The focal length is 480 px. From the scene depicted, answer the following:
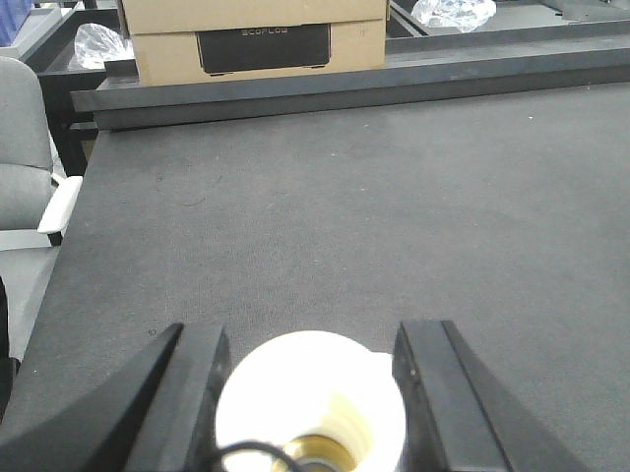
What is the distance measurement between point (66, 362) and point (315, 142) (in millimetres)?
543

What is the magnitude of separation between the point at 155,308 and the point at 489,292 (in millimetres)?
392

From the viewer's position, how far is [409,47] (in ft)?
3.978

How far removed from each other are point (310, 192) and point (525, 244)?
311mm

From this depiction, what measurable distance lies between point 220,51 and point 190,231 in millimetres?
395

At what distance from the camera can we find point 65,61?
1.532 meters

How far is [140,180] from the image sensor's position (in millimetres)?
799

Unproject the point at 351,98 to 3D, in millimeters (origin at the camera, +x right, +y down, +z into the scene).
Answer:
(98, -237, 989)

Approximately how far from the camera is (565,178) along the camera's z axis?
776mm

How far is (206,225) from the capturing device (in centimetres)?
69.6

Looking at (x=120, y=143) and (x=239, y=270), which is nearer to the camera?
(x=239, y=270)

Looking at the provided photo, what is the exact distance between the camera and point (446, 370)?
0.091 metres

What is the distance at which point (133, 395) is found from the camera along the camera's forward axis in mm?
83

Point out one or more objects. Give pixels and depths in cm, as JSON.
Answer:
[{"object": "grey chair", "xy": [25, 147], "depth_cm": 109.6}]

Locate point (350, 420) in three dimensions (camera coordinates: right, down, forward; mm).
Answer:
(22, 98, 234)

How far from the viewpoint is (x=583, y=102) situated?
999mm

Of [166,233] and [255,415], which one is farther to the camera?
[166,233]

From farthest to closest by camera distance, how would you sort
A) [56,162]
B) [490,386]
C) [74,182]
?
[56,162] → [74,182] → [490,386]
